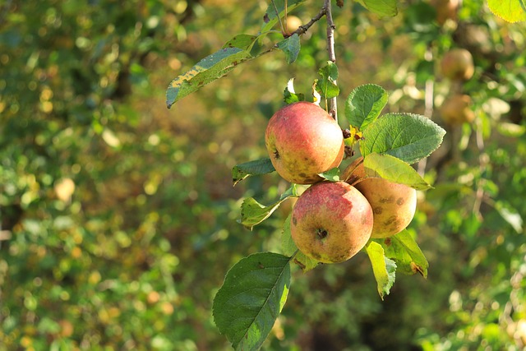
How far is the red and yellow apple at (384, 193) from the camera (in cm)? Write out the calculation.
Edges: (360, 157), (395, 234)
Real size: about 7.4 cm
Apparent size = sqrt((395 - 360)^2 + (234 - 157)^2) = 85 px
Focal length: about 1410 px
Distance = focal length * real size / apparent size = 1410 * 7.4 / 85 = 122.8 cm
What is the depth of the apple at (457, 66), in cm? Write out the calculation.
Edges: (440, 64), (473, 64)
Real size: about 5.8 cm
Apparent size = 473 - 440 = 33 px
Distance = focal length * real size / apparent size = 1410 * 5.8 / 33 = 247.8 cm
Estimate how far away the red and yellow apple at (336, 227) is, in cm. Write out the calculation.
Edges: (290, 222), (373, 222)
Real size: about 7.0 cm
Apparent size = 373 - 290 = 83 px
Distance = focal length * real size / apparent size = 1410 * 7.0 / 83 = 118.9 cm
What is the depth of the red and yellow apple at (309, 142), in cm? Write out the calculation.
Edges: (304, 101), (304, 184)
Real size: about 7.1 cm
Apparent size = 184 - 101 = 83 px
Distance = focal length * real size / apparent size = 1410 * 7.1 / 83 = 120.6 cm
